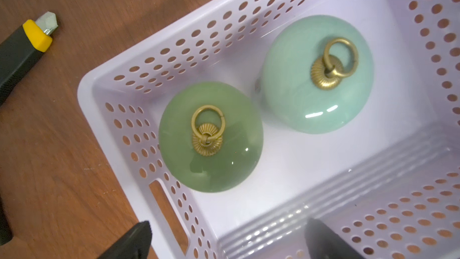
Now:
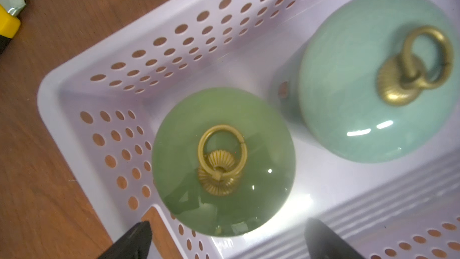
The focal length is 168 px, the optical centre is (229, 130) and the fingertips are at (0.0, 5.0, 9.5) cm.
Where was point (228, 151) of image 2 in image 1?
[212, 123]
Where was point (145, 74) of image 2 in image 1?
[152, 77]
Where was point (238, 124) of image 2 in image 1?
[219, 104]
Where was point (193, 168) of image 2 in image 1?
[188, 136]
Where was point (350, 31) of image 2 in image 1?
[293, 42]
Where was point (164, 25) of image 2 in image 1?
[169, 39]
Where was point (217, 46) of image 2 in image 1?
[208, 55]
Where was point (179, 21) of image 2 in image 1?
[179, 37]
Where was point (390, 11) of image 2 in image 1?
[317, 29]
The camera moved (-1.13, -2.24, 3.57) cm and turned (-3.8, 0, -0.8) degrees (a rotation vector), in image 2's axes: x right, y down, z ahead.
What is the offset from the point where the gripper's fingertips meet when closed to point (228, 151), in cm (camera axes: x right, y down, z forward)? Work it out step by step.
In image 1: (212, 123)
Lens distortion: small
With the camera's turn undone = (212, 123) rotated by (3.8, 0, 0.8) degrees = (212, 112)
Parallax in y = 112 − 151 = -39 px
Pixels from centre = 112 − 130 = -18 px
Depth = (focal length × move down − pixels from centre × move ahead) / parallax = (168 × (-2.24) − (-18) × 3.57) / (-39) = (-376.32 − (-64.26)) / (-39) = -312.06 / (-39) = 8.0 cm
Right of the camera = (x − centre x) × depth / focal length = (228 − 229) × 8.0 / 168 = 0.0 cm
Down from the camera = (y − centre y) × depth / focal length = (151 − 130) × 8.0 / 168 = 1.0 cm
From the fingertips = (right, down, depth) − fingertips = (0.0, 1.0, 8.0) − (0.0, 5.0, 9.5) = (0.0, -4.0, -1.5) cm
Is that point where the fingertips would close? no
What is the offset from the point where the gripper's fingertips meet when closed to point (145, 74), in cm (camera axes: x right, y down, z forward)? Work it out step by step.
In image 1: (152, 77)
Lens distortion: small
With the camera's turn undone = (152, 77) rotated by (3.8, 0, 0.8) degrees = (151, 63)
Parallax in y = 63 − 74 = -11 px
Pixels from centre = 63 − 130 = -67 px
Depth = (focal length × move down − pixels from centre × move ahead) / parallax = (168 × (-2.24) − (-67) × 3.57) / (-11) = (-376.32 − (-239.19)) / (-11) = -137.13 / (-11) = 12.5 cm
Right of the camera ≈ -6.3 cm
Down from the camera ≈ -3.9 cm
From the fingertips = (right, down, depth) − fingertips = (-6.3, -3.9, 12.5) − (0.0, 5.0, 9.5) = (-6.3, -8.9, 3.0) cm
Is that point where the fingertips would close? no
